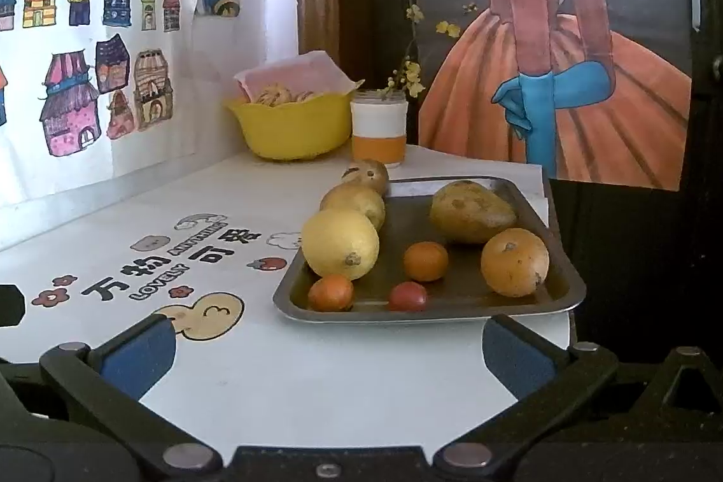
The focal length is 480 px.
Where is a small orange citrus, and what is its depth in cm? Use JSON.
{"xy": [330, 292], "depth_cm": 29.5}
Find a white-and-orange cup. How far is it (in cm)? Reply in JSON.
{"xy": [378, 132], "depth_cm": 65.9}
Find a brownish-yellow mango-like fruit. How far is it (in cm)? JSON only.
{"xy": [472, 211], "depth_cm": 36.9}
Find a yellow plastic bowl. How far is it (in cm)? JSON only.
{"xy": [292, 132], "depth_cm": 67.2}
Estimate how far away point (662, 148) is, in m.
0.801
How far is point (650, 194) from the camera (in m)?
0.839
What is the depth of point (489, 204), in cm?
37.1
